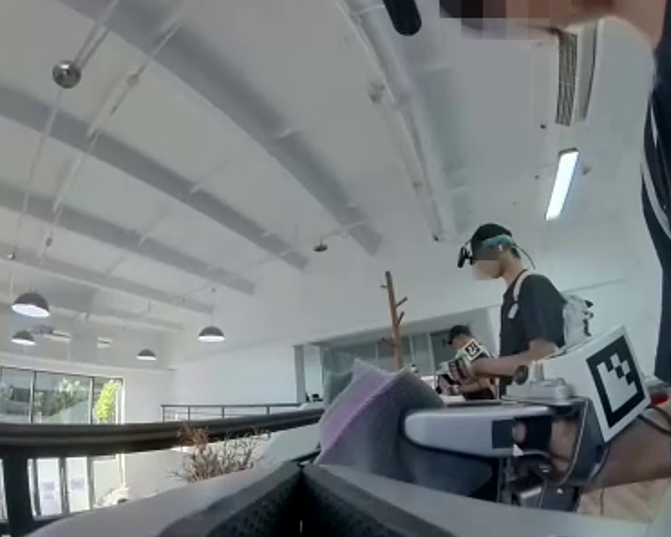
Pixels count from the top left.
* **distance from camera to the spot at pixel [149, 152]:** 2.7 m
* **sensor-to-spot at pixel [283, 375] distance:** 5.1 m
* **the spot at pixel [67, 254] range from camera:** 3.5 m
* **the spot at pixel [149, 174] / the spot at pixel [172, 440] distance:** 3.4 m
